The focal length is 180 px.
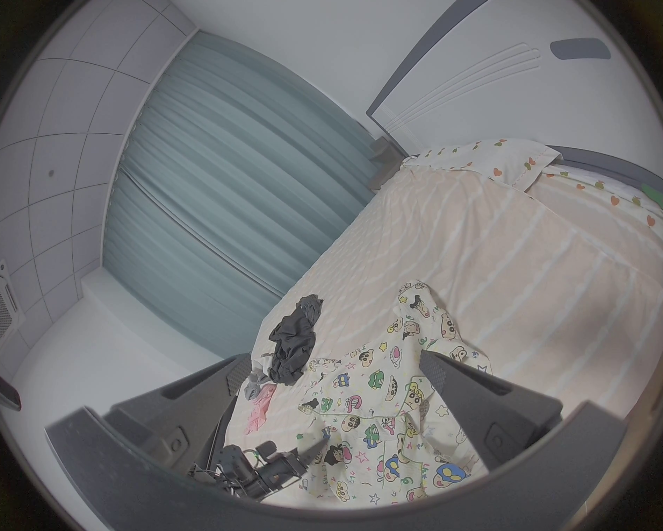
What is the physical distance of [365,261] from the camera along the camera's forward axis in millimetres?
778

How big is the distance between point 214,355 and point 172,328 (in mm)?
722

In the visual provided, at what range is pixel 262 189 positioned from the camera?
4.704ft

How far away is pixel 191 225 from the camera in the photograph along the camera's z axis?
148.0cm

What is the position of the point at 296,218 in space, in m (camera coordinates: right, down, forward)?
(-0.314, -0.422, 1.569)

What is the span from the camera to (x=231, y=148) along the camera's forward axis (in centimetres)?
125.5

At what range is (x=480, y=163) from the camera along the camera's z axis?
1.158ft

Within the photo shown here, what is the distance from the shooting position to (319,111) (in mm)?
1217

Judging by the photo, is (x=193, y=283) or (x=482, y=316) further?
(x=193, y=283)

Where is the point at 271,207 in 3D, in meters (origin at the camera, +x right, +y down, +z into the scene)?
(-0.530, -0.513, 1.509)

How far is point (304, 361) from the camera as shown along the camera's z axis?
658 millimetres

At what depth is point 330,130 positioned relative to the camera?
1.300 metres

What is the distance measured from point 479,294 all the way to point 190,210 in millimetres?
2085

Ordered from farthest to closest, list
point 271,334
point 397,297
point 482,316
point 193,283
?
point 193,283 > point 271,334 > point 397,297 > point 482,316

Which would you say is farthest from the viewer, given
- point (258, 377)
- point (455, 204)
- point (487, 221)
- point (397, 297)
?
point (258, 377)

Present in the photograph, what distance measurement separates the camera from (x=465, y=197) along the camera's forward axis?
36.1 cm

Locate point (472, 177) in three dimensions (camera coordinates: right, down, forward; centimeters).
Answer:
(34.9, -21.7, 35.0)

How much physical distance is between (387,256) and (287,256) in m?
1.248

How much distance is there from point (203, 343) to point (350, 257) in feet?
8.418

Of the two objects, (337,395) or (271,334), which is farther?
(271,334)

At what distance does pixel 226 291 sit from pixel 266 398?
146.4 centimetres

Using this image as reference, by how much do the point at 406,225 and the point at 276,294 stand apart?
1.570m

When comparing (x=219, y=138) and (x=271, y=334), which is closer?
(x=271, y=334)
